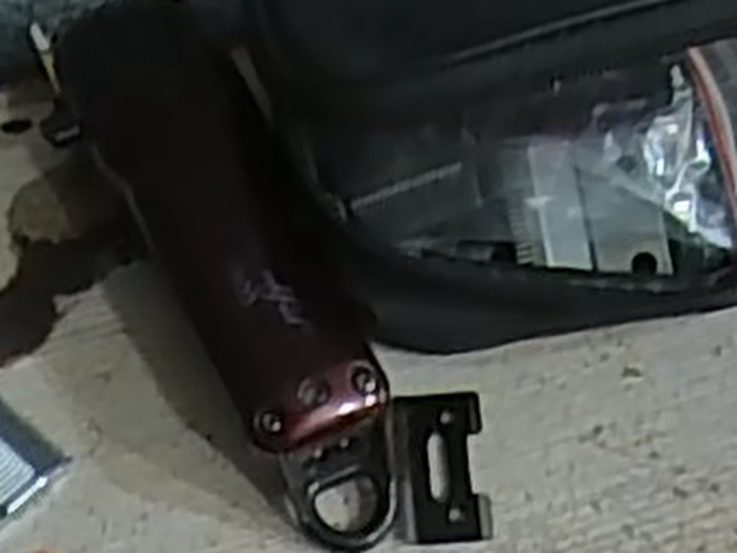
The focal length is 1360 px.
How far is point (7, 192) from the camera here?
39.5cm

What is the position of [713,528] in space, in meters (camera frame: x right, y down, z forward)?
(0.082, 0.060, 0.322)

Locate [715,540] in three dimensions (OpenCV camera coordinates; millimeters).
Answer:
(82, 62, 320)

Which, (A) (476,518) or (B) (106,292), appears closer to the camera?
(A) (476,518)

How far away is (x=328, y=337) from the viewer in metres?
0.32

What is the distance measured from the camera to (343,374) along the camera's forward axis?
312mm

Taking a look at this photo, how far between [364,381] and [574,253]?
0.07 meters

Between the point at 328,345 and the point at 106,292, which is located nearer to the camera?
the point at 328,345

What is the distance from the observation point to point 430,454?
337 mm

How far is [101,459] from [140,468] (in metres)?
0.01

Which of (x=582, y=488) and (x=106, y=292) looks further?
(x=106, y=292)

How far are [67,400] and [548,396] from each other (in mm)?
124

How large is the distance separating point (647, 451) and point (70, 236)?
6.72 inches

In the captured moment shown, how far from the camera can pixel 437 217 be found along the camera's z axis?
34.8cm

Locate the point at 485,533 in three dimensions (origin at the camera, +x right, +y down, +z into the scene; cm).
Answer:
(2.8, 6.1, 32.4)

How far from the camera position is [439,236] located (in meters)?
0.34

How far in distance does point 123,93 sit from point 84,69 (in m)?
0.02

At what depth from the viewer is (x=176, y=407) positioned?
35.0cm

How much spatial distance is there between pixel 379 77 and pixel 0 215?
5.90 inches

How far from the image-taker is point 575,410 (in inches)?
13.50

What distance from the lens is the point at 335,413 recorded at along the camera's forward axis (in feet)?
1.02
